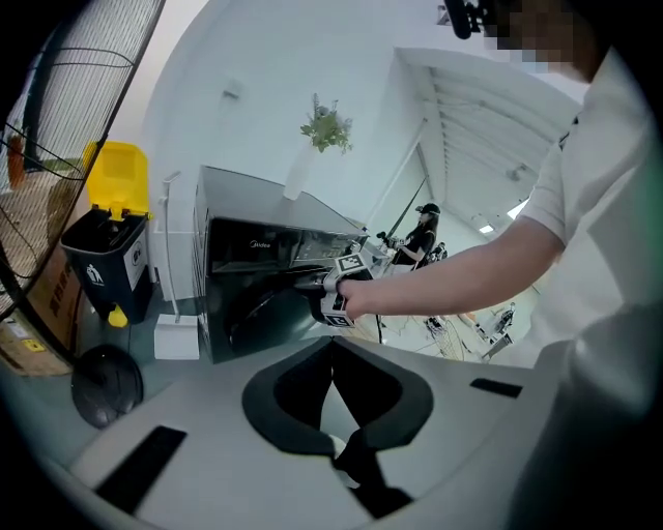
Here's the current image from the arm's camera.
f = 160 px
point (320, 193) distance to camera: 1.30 metres
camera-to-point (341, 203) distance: 1.58 metres
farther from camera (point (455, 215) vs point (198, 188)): point (455, 215)
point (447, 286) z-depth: 0.21 metres
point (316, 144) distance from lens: 0.46 metres
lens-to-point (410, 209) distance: 3.51 metres
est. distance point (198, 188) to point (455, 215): 6.34 metres
